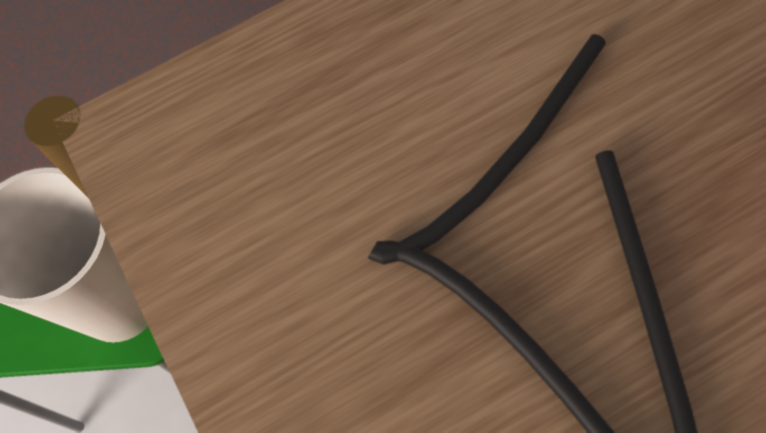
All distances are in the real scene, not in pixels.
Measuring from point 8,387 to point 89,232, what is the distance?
33.9cm

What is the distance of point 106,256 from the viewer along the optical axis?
0.402 meters

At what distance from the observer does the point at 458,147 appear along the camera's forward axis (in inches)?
10.38

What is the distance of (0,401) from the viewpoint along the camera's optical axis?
584 millimetres

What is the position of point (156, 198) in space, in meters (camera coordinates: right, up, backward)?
(-0.072, 0.006, -0.266)

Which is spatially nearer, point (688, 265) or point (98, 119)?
point (688, 265)

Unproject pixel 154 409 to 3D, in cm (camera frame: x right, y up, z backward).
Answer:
(-19.5, -16.4, -70.9)

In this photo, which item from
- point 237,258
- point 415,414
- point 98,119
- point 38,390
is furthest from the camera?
point 38,390

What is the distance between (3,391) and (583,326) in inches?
19.08

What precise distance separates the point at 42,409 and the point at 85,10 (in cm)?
147.3

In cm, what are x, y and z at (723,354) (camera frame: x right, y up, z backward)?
(9.4, -3.8, -23.1)

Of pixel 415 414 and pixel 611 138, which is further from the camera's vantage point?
pixel 611 138

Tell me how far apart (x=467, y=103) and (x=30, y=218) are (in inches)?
10.77

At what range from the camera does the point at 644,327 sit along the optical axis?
0.236 meters

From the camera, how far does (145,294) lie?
25.3cm

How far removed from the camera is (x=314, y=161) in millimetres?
266

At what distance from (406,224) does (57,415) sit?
1.675 feet

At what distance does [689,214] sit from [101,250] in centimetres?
26.9

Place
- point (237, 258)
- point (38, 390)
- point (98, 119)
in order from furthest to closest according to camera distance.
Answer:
point (38, 390), point (98, 119), point (237, 258)

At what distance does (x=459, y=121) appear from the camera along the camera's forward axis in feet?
0.877

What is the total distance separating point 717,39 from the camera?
27.1 centimetres

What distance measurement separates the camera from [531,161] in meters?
0.259

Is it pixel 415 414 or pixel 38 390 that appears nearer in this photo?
pixel 415 414
